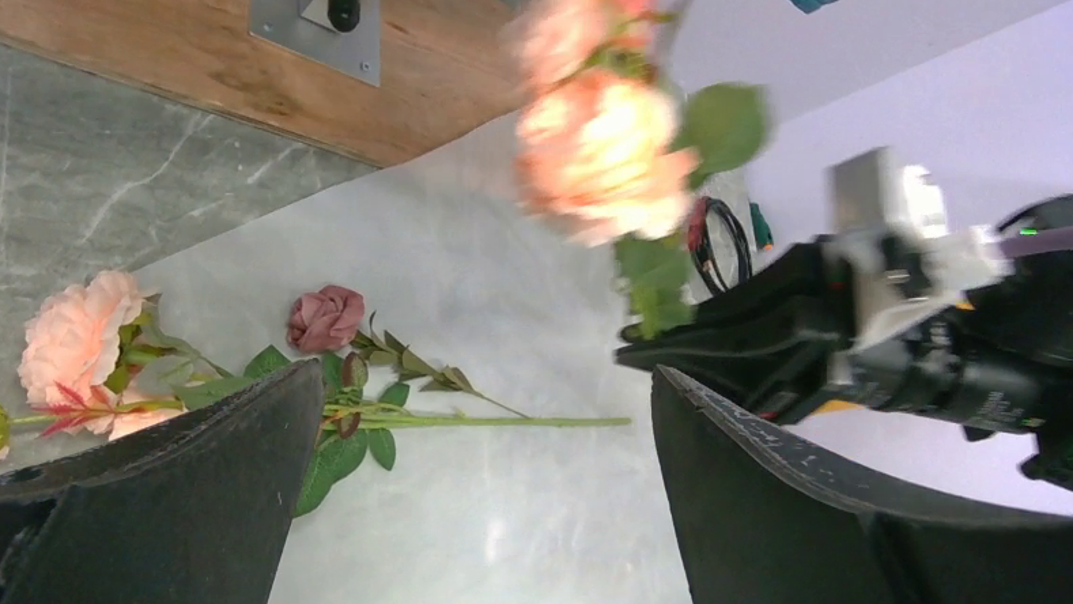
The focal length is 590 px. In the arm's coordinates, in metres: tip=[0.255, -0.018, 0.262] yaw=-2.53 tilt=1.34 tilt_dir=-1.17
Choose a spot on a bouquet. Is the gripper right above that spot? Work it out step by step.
Bouquet: at (623, 147)
Where the gripper would land: (191, 455)
Offset right in the picture ≈ 0.061 m
Offset up in the picture ≈ 0.098 m
Picture right, in the arm's axes = (cos(yaw), sin(yaw)) = (cos(-2.53), sin(-2.53)) = (-0.819, -0.574)
Picture up, in the arm's axes = (-sin(yaw), cos(yaw)) = (0.574, -0.819)
Move = offset right · picture right + offset up · picture up = 0.061 · (-0.819, -0.574) + 0.098 · (0.574, -0.819) = (0.006, -0.115) m
Target = tip + move = (0.255, -0.018) + (0.006, -0.115) = (0.261, -0.133) m
Distance to move = √(0.006² + (-0.115)²) = 0.115 m
Lined up (within 0.02 m)? 0.115 ≥ 0.02, so no
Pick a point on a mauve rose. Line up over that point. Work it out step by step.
Mauve rose: at (328, 313)
Where the gripper would land: (191, 455)
Offset right in the picture ≈ 0.052 m
Offset up in the picture ≈ 0.088 m
Picture right, in the arm's axes = (cos(yaw), sin(yaw)) = (cos(-2.53), sin(-2.53)) = (-0.819, -0.574)
Picture up, in the arm's axes = (-sin(yaw), cos(yaw)) = (0.574, -0.819)
Move = offset right · picture right + offset up · picture up = 0.052 · (-0.819, -0.574) + 0.088 · (0.574, -0.819) = (0.008, -0.102) m
Target = tip + move = (0.255, -0.018) + (0.008, -0.102) = (0.263, -0.120) m
Distance to move = √(0.008² + (-0.102)²) = 0.102 m
Lined up already (within 0.02 m)? 0.102 ≥ 0.02, so no
